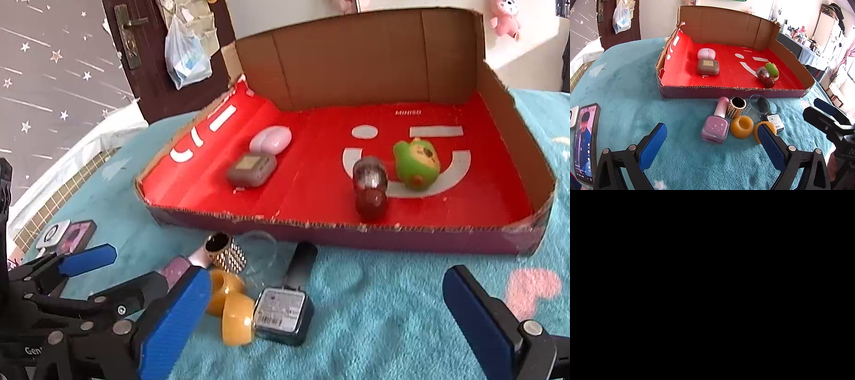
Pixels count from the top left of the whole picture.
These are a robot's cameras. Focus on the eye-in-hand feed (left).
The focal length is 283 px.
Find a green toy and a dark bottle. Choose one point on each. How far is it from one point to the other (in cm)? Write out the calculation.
Green toy: pixel (416, 163), depth ~ 22.5 cm
Dark bottle: pixel (283, 311), depth ~ 16.2 cm
Difference in the image plane ~ 14.0 cm
Depth difference = 22.5 - 16.2 = 6.3 cm
Total distance = sqrt(difference in the image plane**2 + depth difference**2) = sqrt(14.0**2 + 6.3**2) = 15.4 cm
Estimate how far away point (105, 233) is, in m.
0.29
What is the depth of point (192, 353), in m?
0.16
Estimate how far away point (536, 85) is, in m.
1.15
